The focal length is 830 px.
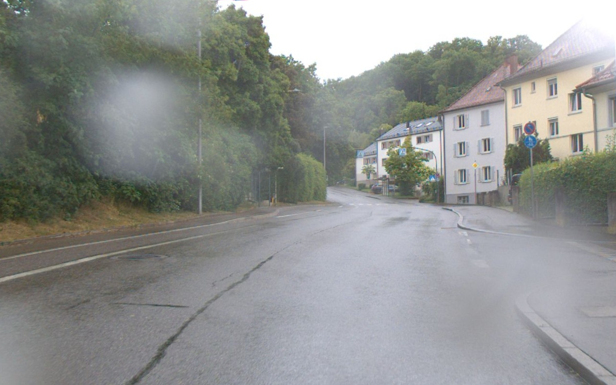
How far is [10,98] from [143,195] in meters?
9.93

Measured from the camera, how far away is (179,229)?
81.8 feet

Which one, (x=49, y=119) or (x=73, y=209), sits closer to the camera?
(x=49, y=119)

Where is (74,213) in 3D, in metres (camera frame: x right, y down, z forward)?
(-6.41, 0.56, 23.11)

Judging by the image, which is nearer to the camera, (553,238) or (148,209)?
(553,238)

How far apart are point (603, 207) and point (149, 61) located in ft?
47.3

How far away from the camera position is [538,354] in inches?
288

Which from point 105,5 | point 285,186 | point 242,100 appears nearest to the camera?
point 105,5

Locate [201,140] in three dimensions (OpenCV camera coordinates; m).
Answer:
(-4.11, -1.93, 32.28)

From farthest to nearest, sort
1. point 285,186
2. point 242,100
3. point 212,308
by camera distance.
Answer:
point 285,186, point 242,100, point 212,308

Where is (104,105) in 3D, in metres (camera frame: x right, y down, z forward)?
(-5.67, -2.32, 23.32)

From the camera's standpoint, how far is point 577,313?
29.1 feet

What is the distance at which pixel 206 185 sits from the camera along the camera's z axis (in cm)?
3298

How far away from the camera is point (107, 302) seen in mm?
10184

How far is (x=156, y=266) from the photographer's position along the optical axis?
14.3 m

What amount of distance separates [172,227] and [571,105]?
40.0 metres

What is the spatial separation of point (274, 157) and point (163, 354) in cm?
3748

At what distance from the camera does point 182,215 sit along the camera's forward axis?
30189mm

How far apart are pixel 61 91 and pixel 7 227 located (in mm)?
3754

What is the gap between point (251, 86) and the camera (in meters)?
43.2

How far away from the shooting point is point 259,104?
4331 centimetres

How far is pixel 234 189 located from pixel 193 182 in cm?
396

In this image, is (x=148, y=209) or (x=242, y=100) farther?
(x=242, y=100)
